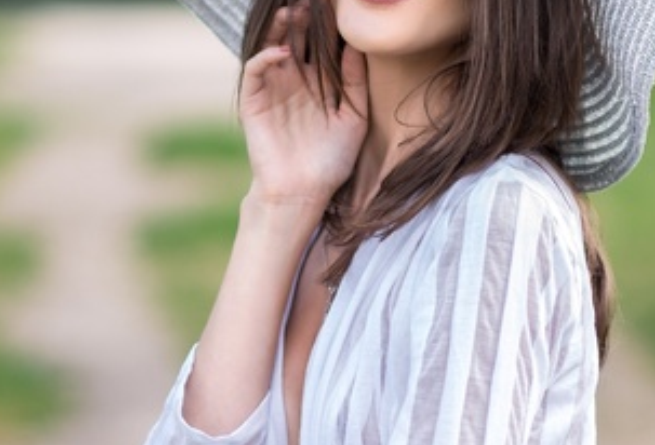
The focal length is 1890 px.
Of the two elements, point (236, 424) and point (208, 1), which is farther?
point (208, 1)

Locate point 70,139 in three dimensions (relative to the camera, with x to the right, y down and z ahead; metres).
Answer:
(-1.84, -0.60, 13.62)

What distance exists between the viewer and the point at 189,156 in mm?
12641

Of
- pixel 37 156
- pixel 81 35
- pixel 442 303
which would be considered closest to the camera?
pixel 442 303

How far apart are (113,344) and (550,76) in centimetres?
606

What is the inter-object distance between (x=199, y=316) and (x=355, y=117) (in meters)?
6.07

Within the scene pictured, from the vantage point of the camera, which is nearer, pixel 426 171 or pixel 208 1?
pixel 426 171

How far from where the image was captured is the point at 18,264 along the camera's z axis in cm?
943

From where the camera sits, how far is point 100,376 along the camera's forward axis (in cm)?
742

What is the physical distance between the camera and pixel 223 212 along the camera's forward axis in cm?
1054

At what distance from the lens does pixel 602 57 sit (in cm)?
212

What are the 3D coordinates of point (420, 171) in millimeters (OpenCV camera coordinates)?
(97, -53, 1980)

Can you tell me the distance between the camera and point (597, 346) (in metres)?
2.04

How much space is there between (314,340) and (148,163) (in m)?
10.5

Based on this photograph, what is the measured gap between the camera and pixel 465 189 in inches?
74.7

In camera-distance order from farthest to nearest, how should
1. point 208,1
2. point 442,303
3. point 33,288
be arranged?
point 33,288
point 208,1
point 442,303

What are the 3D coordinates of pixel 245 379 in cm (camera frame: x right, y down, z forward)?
(-9, 17, 213)

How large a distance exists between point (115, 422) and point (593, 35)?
16.2 feet

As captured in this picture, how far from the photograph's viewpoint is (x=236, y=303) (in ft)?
7.07

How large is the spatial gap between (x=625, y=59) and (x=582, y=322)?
36 cm

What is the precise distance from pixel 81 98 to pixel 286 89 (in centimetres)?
1369

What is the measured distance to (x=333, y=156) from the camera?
225 centimetres
